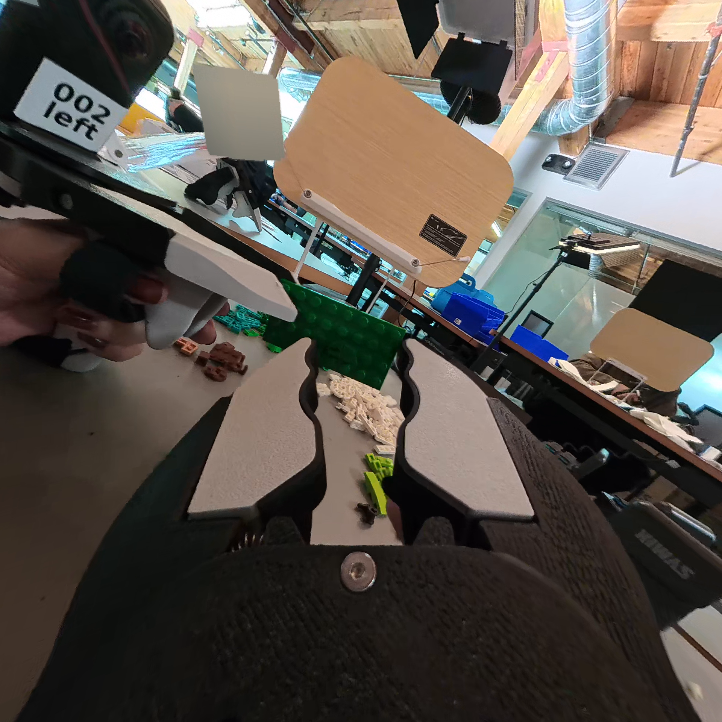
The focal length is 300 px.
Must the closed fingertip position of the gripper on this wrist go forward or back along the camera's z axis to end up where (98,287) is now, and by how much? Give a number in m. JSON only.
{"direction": "back", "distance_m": 0.025}

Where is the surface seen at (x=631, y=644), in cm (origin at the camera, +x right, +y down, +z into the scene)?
(4.0, 4.2, 4.5)

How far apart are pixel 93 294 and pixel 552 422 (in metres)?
1.849

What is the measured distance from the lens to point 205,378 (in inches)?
9.35

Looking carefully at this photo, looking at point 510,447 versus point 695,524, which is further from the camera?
point 695,524

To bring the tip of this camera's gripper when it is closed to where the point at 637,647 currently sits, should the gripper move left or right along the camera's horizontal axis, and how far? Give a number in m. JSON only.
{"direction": "right", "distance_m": 0.042}

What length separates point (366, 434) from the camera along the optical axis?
294 millimetres

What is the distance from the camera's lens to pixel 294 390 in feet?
0.315

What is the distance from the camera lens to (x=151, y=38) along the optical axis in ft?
0.473

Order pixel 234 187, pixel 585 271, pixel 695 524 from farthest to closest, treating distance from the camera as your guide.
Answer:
pixel 585 271, pixel 234 187, pixel 695 524

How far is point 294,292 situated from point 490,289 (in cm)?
418.1

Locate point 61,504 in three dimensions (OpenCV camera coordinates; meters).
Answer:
(-0.121, 0.058, 0.123)

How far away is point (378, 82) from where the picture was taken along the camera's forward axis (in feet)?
1.514

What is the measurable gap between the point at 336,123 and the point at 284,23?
6596 mm

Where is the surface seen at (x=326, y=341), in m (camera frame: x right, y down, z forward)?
(-0.017, -0.009, 0.146)

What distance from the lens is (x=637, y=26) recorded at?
82.69 inches

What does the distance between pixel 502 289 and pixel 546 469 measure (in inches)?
166.08

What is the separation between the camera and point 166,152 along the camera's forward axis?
532mm

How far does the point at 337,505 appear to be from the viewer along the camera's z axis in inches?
7.85

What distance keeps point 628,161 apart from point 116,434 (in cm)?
454.6

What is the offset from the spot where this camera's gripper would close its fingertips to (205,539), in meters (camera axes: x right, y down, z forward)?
(-0.029, 0.042, -0.087)

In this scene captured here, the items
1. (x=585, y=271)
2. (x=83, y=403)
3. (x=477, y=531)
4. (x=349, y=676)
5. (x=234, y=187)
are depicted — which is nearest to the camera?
(x=349, y=676)

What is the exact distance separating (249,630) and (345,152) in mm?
554

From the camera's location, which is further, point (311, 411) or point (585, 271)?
point (585, 271)

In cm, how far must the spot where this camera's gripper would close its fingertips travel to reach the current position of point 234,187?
68.9

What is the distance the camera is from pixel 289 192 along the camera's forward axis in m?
0.461

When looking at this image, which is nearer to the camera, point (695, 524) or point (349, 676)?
point (349, 676)
